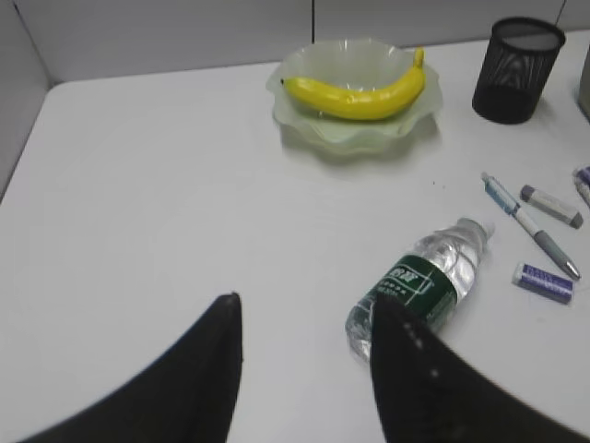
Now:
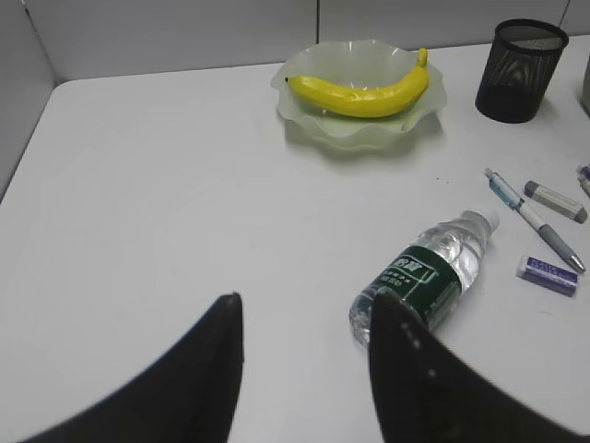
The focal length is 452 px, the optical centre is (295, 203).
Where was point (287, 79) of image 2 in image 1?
[282, 81]
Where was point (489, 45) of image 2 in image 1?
[486, 42]
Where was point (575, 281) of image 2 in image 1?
[570, 288]
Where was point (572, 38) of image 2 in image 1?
[569, 35]
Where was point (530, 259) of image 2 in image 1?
[525, 267]
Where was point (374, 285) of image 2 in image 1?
[370, 296]
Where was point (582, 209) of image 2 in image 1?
[577, 214]
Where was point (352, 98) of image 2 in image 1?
[348, 100]
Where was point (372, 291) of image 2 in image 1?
[369, 302]
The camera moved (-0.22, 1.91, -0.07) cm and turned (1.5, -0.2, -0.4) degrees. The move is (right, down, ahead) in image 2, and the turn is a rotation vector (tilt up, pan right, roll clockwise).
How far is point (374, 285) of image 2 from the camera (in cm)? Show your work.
In image 1: (370, 296)
Lens distortion: small
Corrected for the turn = (370, 296) rotated by (-1.5, 0.2, 0.4) degrees = (371, 309)
Parallax in y = 309 − 285 = 24 px
Pixels from centre = 309 − 203 = 106 px
Depth = (focal length × move down − pixels from centre × move ahead) ÷ parallax = (452 × 1.91 − 106 × (-0.07)) ÷ 24 = (863.32 − (-7.42)) ÷ 24 = 870.74 ÷ 24 = 36.3 cm
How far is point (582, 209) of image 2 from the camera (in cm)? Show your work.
In image 1: (577, 214)
Lens distortion: small
Corrected for the turn = (577, 214) rotated by (-1.5, 0.2, 0.4) degrees = (579, 228)
Parallax in y = 228 − 209 = 19 px
Pixels from centre = 228 − 203 = 25 px
Depth = (focal length × move down − pixels from centre × move ahead) ÷ parallax = (452 × 1.91 − 25 × (-0.07)) ÷ 19 = (863.32 − (-1.75)) ÷ 19 = 865.07 ÷ 19 = 45.5 cm
